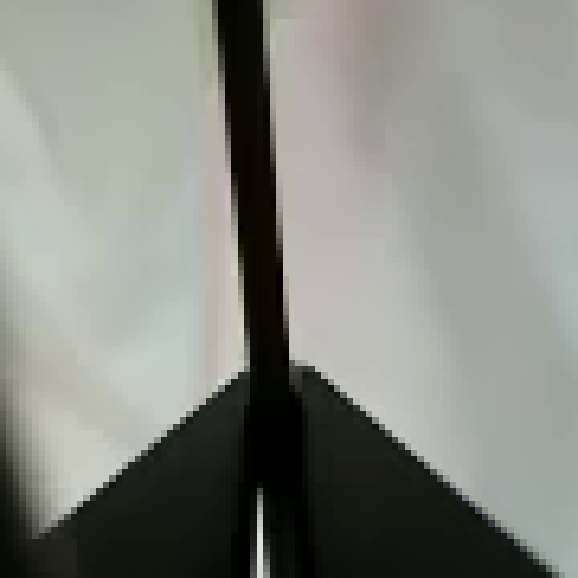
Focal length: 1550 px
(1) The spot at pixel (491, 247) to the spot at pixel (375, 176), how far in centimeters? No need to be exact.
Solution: 3 centimetres.
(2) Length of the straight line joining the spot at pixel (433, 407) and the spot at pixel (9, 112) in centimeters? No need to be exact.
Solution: 10 centimetres.
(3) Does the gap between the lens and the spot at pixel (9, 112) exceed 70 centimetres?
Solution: No.
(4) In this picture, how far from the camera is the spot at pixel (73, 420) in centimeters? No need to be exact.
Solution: 28 centimetres.
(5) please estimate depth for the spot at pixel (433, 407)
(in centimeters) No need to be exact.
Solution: 31 centimetres.
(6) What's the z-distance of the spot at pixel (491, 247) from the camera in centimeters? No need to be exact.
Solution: 31 centimetres.
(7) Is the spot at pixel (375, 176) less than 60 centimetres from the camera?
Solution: Yes.
